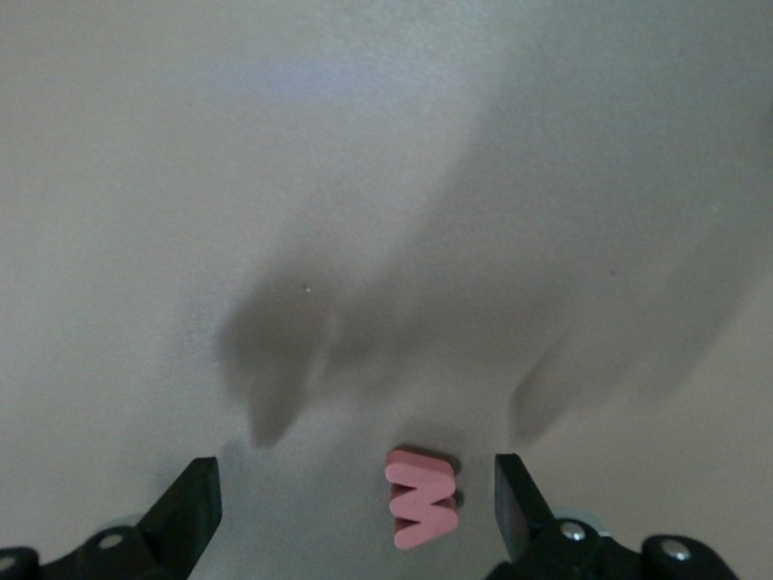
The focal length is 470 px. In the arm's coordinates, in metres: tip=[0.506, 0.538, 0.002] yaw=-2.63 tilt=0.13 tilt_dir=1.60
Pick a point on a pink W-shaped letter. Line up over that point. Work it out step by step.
Pink W-shaped letter: at (422, 499)
Going straight down, the gripper lands at: (359, 455)
Offset right in the image ≈ 0.022 m
Offset up in the image ≈ -0.011 m
Image right, in the arm's axes = (cos(yaw), sin(yaw)) = (cos(-2.63), sin(-2.63)) = (-0.872, -0.490)
Image up, in the arm's axes = (-sin(yaw), cos(yaw)) = (0.490, -0.872)
Move = offset right * image right + offset up * image up = 0.022 * (-0.872, -0.490) + (-0.011) * (0.490, -0.872) = (-0.025, -0.001) m
Goal = tip + move = (0.506, 0.538) + (-0.025, -0.001) = (0.481, 0.537) m
Distance to move = sqrt((-0.025)^2 + (-0.001)^2) = 0.025 m
Already lined up (within 0.02 m)? 0.025 >= 0.02, so no
